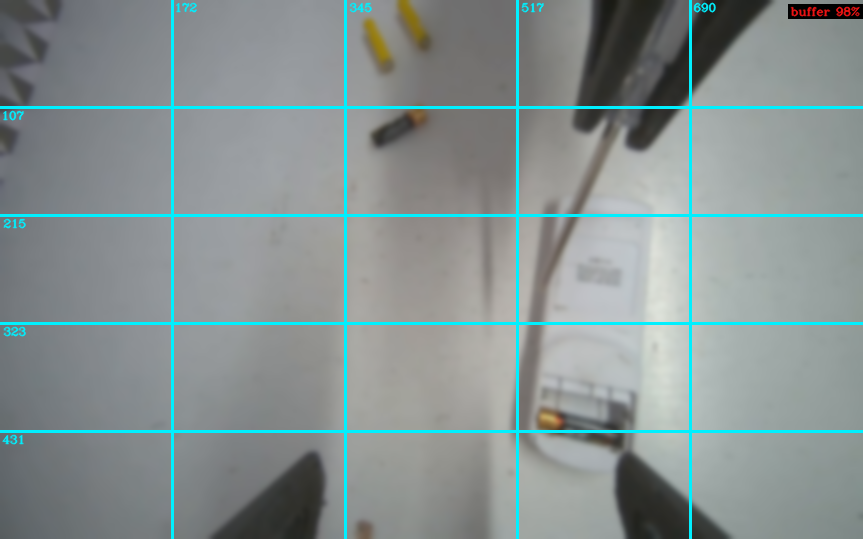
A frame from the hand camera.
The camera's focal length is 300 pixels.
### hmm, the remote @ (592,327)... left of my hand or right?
right

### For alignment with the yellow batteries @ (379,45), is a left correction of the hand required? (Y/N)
Y.

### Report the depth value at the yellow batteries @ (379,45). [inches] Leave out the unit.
9.3

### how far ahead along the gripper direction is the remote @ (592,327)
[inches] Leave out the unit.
3.3

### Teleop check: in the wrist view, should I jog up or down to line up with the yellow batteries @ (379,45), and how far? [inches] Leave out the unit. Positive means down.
-5.7

